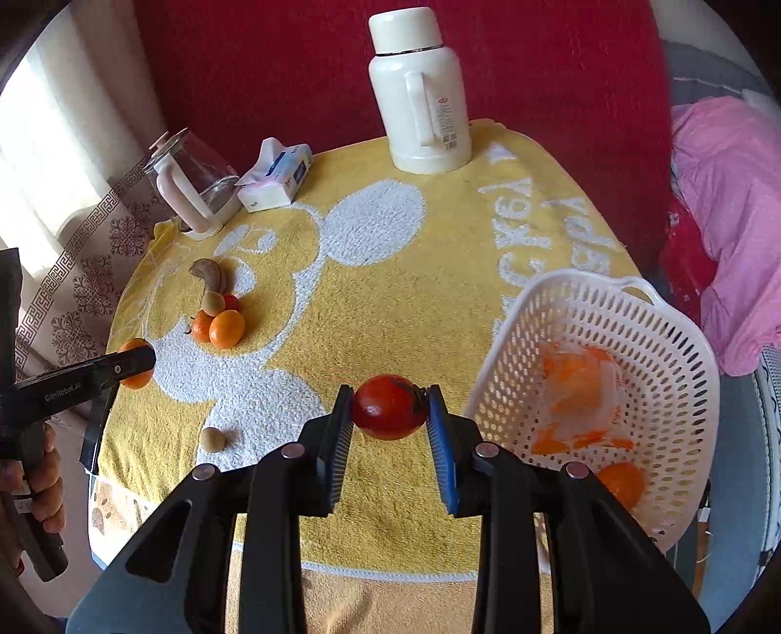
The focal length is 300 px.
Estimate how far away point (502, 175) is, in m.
0.354
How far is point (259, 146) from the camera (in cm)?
81.0
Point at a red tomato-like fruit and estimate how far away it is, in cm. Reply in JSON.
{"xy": [389, 407], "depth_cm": 11.3}
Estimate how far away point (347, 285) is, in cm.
31.0
